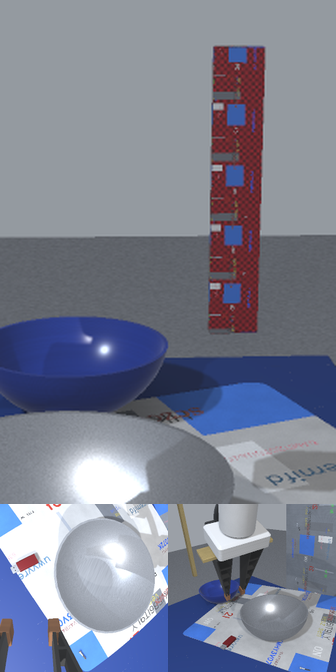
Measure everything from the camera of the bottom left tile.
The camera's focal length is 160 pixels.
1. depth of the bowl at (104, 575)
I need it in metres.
Roughly 0.306 m from the viewpoint.
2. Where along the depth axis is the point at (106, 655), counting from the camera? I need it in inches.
Looks like 12.3 in.
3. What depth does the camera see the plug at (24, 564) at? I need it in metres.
The plug at (24, 564) sits about 0.254 m away.
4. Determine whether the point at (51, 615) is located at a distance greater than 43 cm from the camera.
no
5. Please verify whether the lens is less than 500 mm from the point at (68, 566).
yes
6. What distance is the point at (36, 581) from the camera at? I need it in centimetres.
Maybe 26.8 cm.
